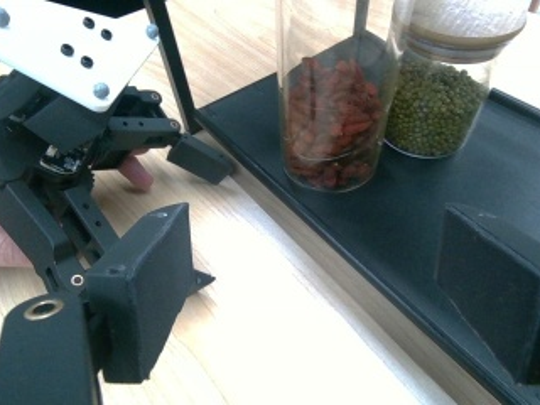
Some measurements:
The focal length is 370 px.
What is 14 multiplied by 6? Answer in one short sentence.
14 multiplied by 6 is 84.

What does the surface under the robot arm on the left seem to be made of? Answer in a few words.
Light-coloured wood

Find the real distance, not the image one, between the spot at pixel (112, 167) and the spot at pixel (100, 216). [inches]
3.2 inches

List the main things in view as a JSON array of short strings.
["black robot arm", "white plate with holes", "jar with red contents", "jar with green contents", "black shelf", "gripper jaws", "table"]

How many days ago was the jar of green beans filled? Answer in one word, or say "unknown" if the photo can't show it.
Unknown

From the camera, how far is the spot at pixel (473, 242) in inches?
3.2 inches

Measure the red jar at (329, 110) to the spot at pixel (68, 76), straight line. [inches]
4.6 inches

